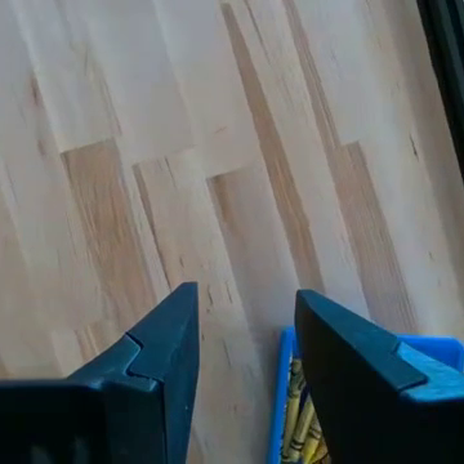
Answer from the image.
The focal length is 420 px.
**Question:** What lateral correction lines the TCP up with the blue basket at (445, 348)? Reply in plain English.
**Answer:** 12.8 centimetres right to line up with the blue basket at (445, 348).

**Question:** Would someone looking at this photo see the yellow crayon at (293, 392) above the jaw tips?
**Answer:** No.

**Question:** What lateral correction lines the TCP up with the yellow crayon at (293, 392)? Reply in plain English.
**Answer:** 3.9 centimetres right to line up with the yellow crayon at (293, 392).

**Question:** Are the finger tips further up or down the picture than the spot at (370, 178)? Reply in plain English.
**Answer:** In the picture, the finger tips appear further down.

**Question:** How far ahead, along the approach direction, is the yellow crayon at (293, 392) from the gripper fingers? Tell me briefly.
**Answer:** Around 13.0 centimetres forward.

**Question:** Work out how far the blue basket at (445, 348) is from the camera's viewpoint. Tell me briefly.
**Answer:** About 25.6 centimetres.

